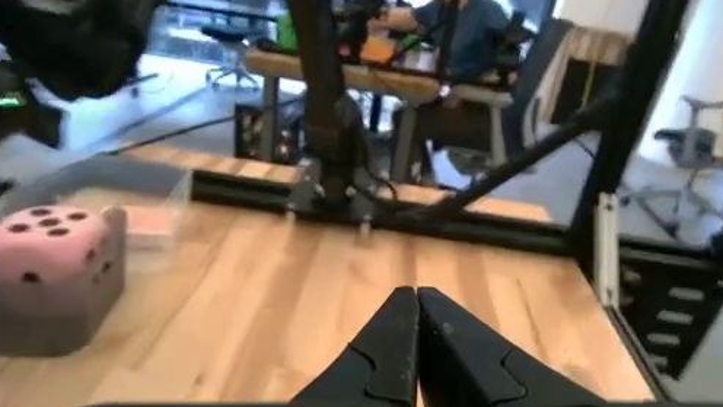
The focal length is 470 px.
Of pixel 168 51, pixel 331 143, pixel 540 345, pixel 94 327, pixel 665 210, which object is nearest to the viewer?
pixel 94 327

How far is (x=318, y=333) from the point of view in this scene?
0.467 meters

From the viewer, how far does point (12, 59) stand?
287 mm

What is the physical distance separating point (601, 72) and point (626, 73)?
3.663 metres

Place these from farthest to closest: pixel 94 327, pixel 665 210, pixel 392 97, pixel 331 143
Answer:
pixel 665 210 → pixel 392 97 → pixel 331 143 → pixel 94 327

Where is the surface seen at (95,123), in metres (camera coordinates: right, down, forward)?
(-1.888, -0.567, 3.434)

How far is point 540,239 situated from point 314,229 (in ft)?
1.075

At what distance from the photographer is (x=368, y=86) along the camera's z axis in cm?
185.5

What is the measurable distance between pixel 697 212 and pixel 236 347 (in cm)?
359.8

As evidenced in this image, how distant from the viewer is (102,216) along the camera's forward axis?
47.1cm

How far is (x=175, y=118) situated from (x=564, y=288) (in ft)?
12.014

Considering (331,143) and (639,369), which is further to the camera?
(331,143)

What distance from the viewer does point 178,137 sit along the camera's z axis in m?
3.357

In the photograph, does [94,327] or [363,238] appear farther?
[363,238]

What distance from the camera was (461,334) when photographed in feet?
0.254

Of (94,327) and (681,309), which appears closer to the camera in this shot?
(94,327)

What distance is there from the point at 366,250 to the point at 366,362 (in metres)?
0.560

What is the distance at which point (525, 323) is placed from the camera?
0.520m

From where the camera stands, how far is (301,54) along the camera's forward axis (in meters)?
0.554

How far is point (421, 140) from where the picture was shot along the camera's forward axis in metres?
2.255

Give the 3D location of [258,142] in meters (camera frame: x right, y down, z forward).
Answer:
(-0.543, -0.322, 2.549)

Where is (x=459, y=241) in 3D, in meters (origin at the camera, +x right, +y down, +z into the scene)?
(0.143, 0.055, 0.679)

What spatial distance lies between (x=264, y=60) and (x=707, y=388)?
2.065m
